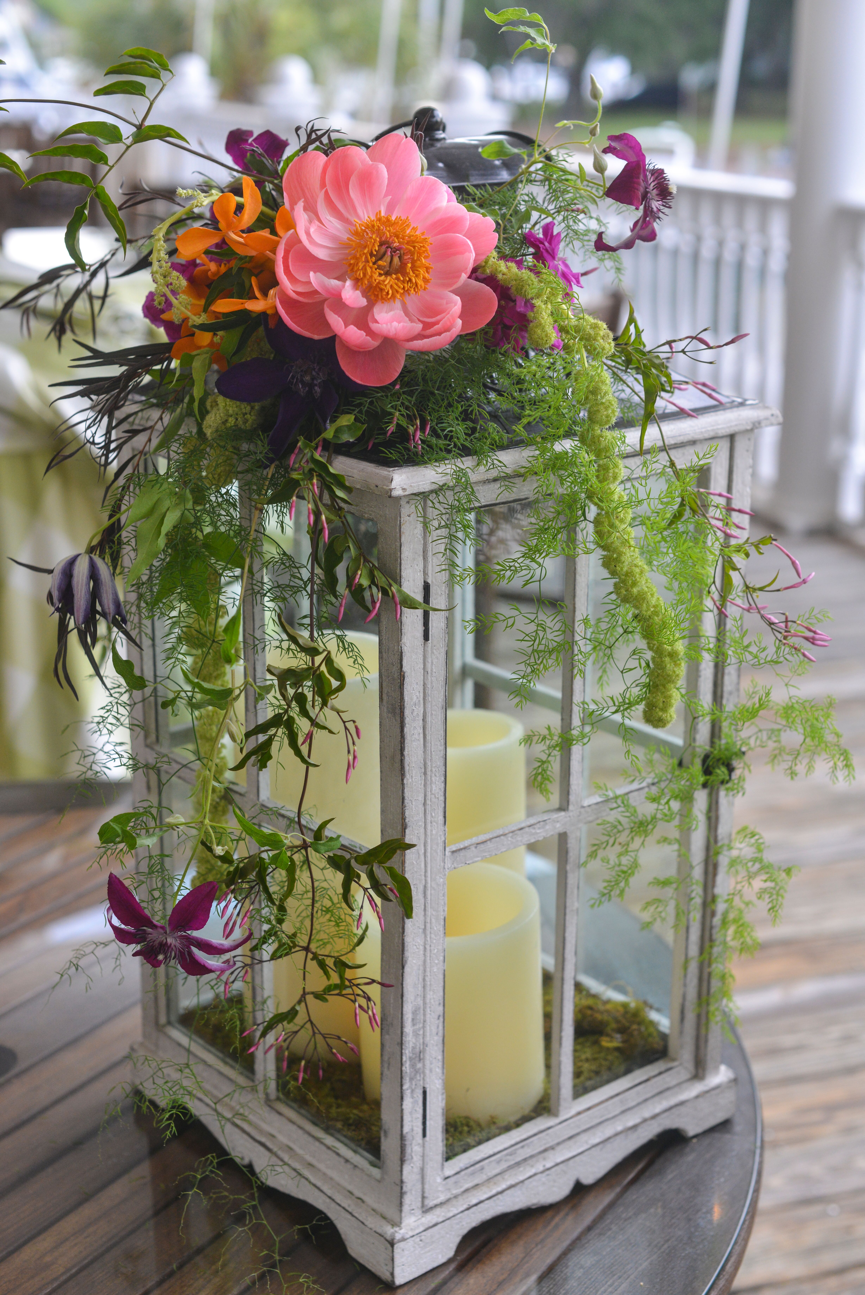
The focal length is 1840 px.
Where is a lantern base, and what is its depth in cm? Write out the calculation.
Location: (459, 1202)
Edge pixels: (143, 1088), (729, 1114)
Size in pixels = √((729 - 143)² + (1114 - 1088)²) = 587 px
Actual size ≈ 38.3 cm
Depth = focal length × actual size / size in pixels = 1840 × 38.3 / 587 = 120.1 cm
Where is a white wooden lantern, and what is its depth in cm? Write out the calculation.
Location: (499, 913)
Edge pixels: (422, 1269), (525, 453)
Size in pixels = √((525 - 422)² + (1269 - 453)²) = 822 px
Actual size ≈ 53.5 cm
Depth = focal length × actual size / size in pixels = 1840 × 53.5 / 822 = 119.8 cm
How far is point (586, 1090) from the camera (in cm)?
125.5
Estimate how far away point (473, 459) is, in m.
1.049
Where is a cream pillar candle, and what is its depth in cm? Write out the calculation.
Location: (483, 997)
Edge pixels: (475, 1119), (490, 865)
Size in pixels = √((490 - 475)² + (1119 - 865)²) = 254 px
Actual size ≈ 16.7 cm
Depth = focal length × actual size / size in pixels = 1840 × 16.7 / 254 = 121.0 cm
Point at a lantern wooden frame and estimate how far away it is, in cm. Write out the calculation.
Location: (414, 809)
Edge pixels: (407, 1276), (524, 453)
Size in pixels = √((524 - 407)² + (1276 - 453)²) = 831 px
Actual size ≈ 52.2 cm
Depth = focal length × actual size / size in pixels = 1840 × 52.2 / 831 = 115.6 cm
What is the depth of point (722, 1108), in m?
1.314
